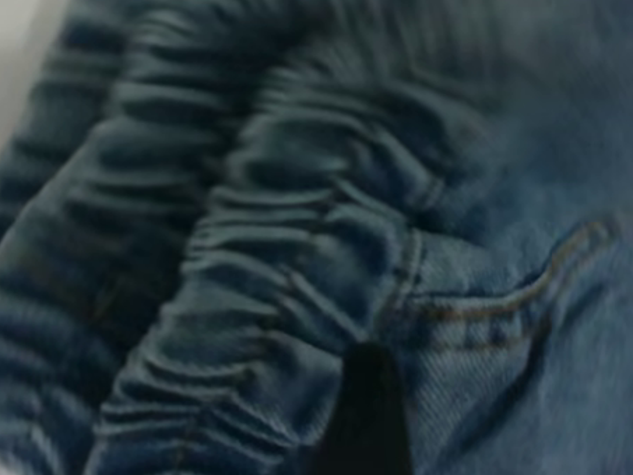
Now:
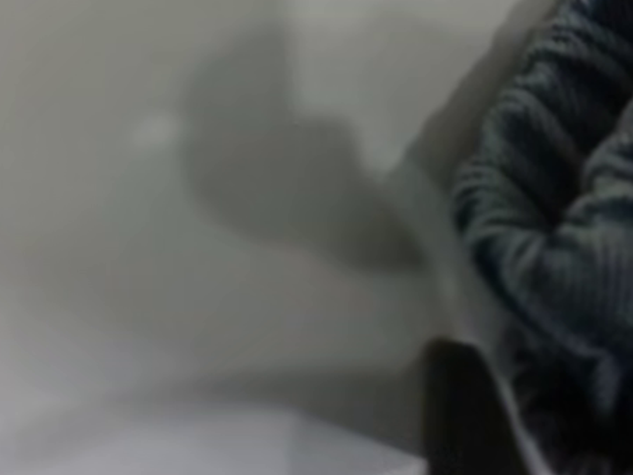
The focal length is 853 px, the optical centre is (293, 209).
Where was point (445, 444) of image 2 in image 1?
on the gripper
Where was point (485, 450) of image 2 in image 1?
on the gripper
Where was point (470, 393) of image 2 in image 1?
on the gripper
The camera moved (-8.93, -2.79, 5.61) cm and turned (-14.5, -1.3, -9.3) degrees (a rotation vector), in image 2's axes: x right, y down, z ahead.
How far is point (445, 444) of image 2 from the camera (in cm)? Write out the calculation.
In image 1: it moves with the camera, so can't triangulate
Estimated depth ≈ 9.9 cm
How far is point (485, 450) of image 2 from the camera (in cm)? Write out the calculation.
In image 1: it moves with the camera, so can't triangulate
Estimated depth ≈ 9.7 cm
